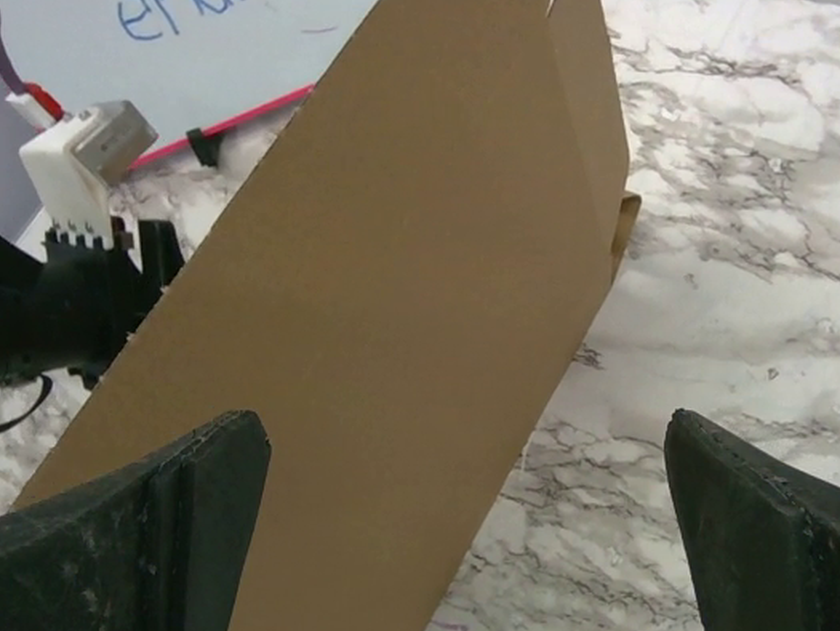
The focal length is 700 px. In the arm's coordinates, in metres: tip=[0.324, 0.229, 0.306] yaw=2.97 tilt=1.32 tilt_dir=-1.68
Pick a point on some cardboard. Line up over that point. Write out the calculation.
Cardboard: pixel (415, 146)
Going straight down, the gripper lands at: (609, 575)
Gap right in the image: about -0.028 m
Gap up in the image: about 0.111 m
Image right, in the arm's axes = (cos(yaw), sin(yaw)) = (cos(2.97), sin(2.97)) = (-0.985, 0.171)
Image up, in the arm's axes = (-sin(yaw), cos(yaw)) = (-0.171, -0.985)
Move = gap right * image right + gap up * image up = -0.028 * (-0.985, 0.171) + 0.111 * (-0.171, -0.985) = (0.009, -0.114) m
New position = tip + move = (0.324, 0.229) + (0.009, -0.114) = (0.333, 0.115) m
Length of the move = sqrt(0.009^2 + (-0.114)^2) = 0.114 m
Lined up to begin with (within 0.02 m)? 0.114 >= 0.02, so no
